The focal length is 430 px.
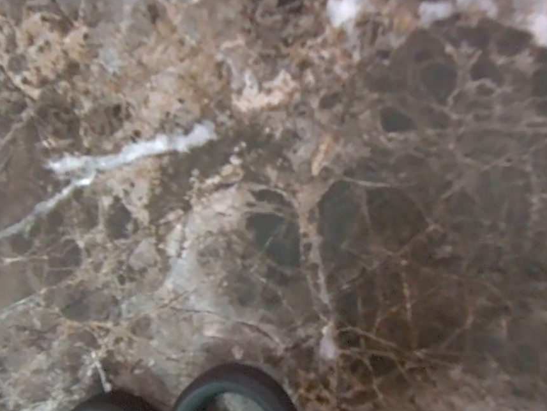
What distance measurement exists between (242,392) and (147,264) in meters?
0.040

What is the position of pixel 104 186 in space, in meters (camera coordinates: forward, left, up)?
(0.119, 0.043, 0.004)

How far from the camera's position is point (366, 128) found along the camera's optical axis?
101mm

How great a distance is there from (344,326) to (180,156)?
0.186ft

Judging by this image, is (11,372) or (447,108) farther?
(11,372)

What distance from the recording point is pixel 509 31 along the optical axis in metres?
0.093

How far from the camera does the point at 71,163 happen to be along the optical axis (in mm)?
122

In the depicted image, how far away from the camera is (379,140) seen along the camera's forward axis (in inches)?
3.94

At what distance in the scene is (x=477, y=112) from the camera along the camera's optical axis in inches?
3.71

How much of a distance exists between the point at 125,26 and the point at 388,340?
9.7 cm

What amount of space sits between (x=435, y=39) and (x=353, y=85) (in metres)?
0.020

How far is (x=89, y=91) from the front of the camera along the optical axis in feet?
0.397

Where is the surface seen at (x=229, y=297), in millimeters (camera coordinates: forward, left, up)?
(109, 11, -22)

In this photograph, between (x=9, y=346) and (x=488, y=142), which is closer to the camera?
(x=488, y=142)

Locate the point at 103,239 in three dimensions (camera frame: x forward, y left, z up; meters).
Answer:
(0.119, 0.044, -0.009)

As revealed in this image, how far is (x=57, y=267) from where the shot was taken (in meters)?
0.123

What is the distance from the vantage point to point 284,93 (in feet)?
0.350

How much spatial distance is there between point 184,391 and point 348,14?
9.3 cm

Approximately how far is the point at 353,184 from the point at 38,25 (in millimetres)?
91

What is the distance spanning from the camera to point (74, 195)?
122mm
